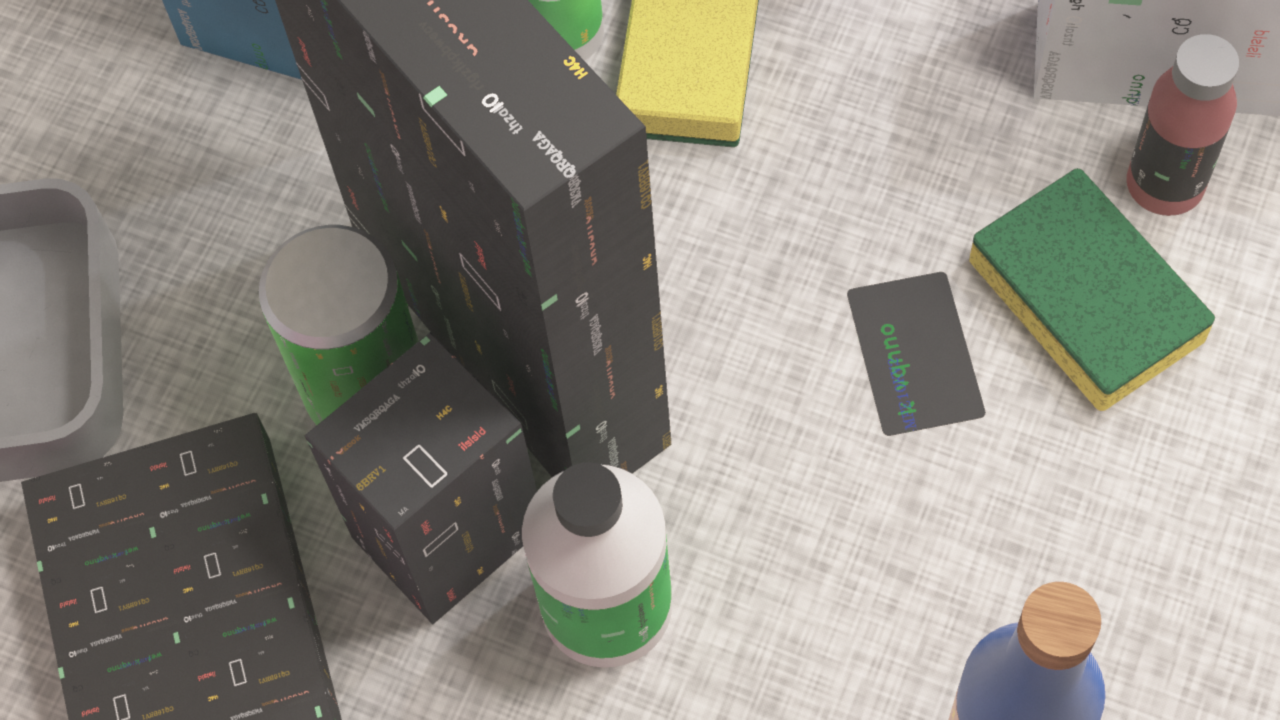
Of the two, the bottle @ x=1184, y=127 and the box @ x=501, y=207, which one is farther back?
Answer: That would be the bottle.
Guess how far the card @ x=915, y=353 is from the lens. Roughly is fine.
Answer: Looks like 114 cm.
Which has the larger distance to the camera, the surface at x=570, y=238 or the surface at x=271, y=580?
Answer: I'd go with the surface at x=271, y=580.
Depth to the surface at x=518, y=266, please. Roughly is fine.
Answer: It's about 89 cm away.
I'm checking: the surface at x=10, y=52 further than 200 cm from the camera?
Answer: no
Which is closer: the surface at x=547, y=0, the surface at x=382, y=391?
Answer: It's the surface at x=382, y=391.
